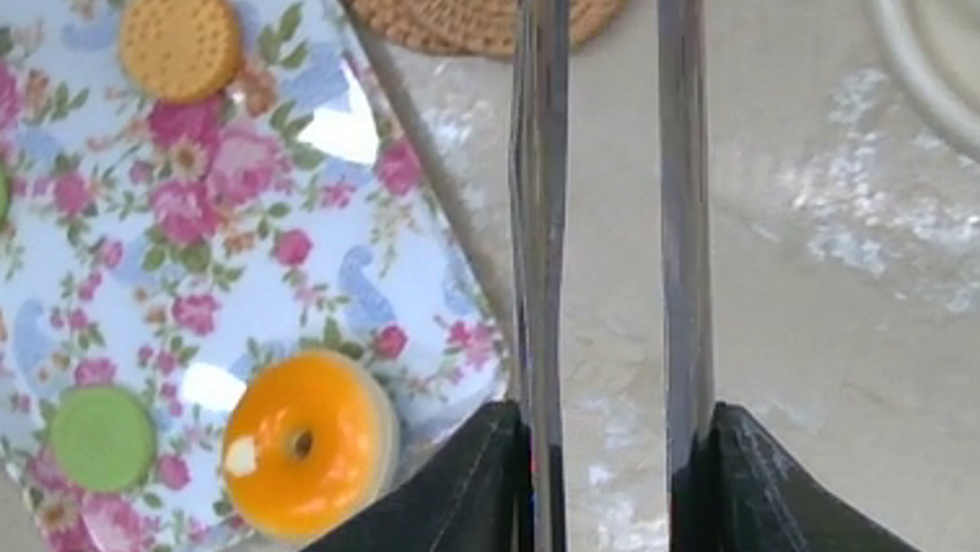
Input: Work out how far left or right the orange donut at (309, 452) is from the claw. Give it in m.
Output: The lateral shift required before the jaws line up with the orange donut at (309, 452) is 0.113 metres left.
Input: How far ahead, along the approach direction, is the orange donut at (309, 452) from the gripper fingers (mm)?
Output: The along-axis distance from the fingertips to the orange donut at (309, 452) works out to 111 millimetres.
